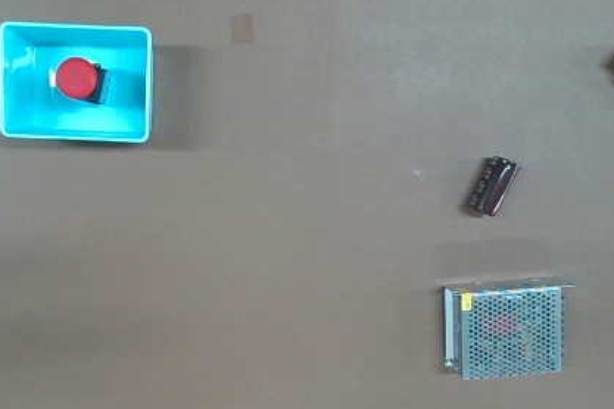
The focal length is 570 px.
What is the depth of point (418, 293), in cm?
64.5
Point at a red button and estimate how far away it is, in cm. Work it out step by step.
Location: (77, 75)
Edge pixels: (56, 77), (97, 77)
Span in the image = 97 - 56 = 41 px
True span ≈ 3.8 cm
Distance from the camera = focal length × true span / span in the image = 570 × 3.8 / 41 = 52.8 cm
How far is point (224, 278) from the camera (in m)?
0.641
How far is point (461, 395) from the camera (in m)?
0.663
